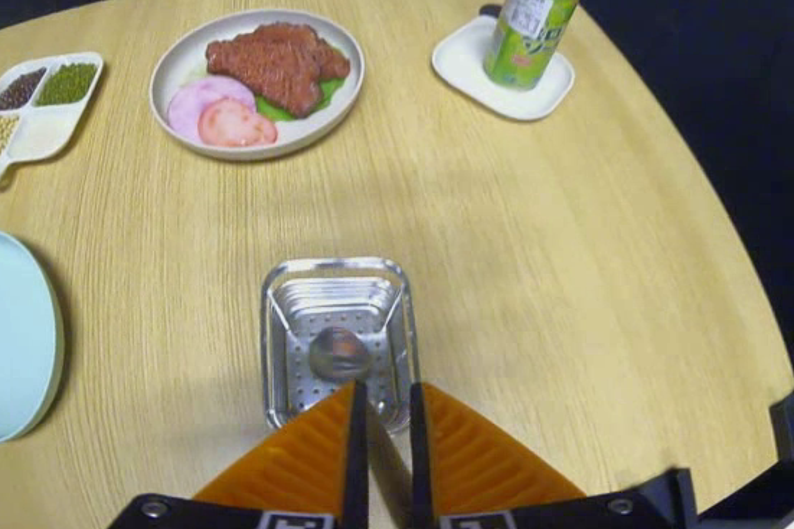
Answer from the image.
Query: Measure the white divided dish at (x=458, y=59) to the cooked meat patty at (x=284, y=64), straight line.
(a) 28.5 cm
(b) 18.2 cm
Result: (b) 18.2 cm
